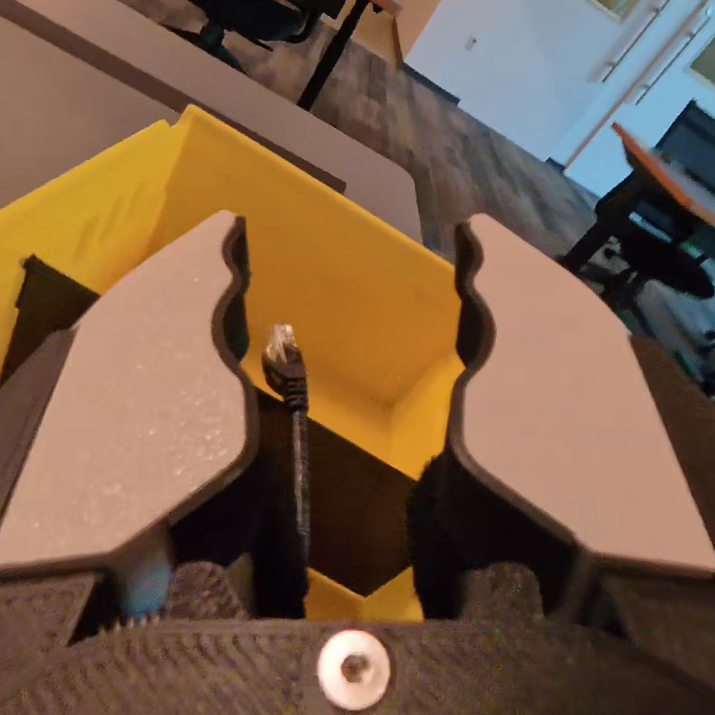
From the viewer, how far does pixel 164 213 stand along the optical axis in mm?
336

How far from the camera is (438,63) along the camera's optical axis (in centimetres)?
439.7

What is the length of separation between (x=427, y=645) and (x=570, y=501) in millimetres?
25

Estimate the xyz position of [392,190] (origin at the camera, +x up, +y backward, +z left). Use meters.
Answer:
(0.199, -0.670, -0.039)

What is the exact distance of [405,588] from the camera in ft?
0.878

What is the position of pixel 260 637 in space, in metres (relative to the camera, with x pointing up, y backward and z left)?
(-0.023, -0.057, 0.009)

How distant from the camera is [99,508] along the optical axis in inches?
2.76

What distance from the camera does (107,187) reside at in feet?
0.822

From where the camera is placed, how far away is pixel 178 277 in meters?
0.103

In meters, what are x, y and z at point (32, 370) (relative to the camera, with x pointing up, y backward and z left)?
(-0.001, -0.086, 0.046)

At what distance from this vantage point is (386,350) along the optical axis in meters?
0.374

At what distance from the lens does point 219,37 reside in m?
2.011

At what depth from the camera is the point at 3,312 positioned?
217 millimetres
